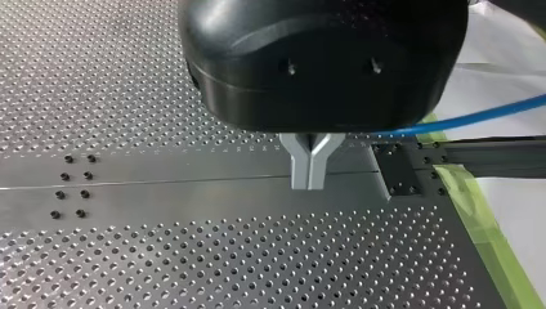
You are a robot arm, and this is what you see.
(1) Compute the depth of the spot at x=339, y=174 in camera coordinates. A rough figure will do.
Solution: About 58 centimetres.
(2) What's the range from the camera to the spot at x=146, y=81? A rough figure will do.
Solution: About 67 centimetres.
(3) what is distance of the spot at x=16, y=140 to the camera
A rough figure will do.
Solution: About 56 centimetres.
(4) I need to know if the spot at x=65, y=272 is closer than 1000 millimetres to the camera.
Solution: Yep.
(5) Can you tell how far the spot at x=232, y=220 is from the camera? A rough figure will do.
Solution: About 52 centimetres.
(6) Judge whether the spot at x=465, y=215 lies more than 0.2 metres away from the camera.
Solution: Yep.
